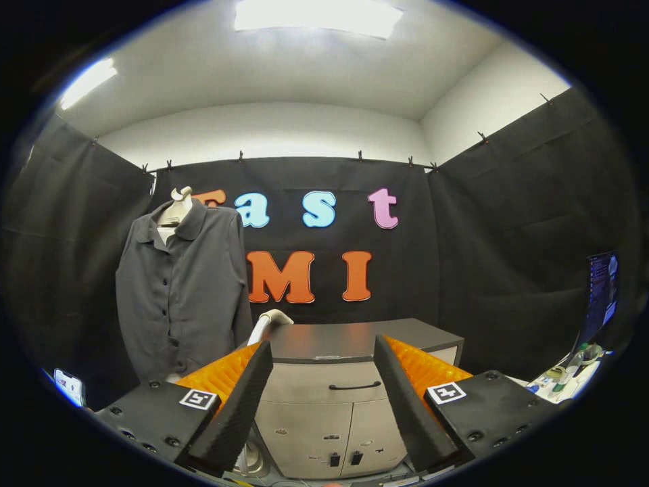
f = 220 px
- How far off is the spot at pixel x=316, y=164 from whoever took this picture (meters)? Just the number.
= 1.471
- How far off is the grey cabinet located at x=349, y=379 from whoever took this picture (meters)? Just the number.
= 0.424
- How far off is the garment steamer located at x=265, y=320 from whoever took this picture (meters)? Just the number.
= 0.549
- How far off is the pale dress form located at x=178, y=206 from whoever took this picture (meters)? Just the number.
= 0.614
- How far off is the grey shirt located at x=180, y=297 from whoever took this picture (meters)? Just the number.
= 0.503
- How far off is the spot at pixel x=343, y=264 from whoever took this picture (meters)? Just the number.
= 1.301
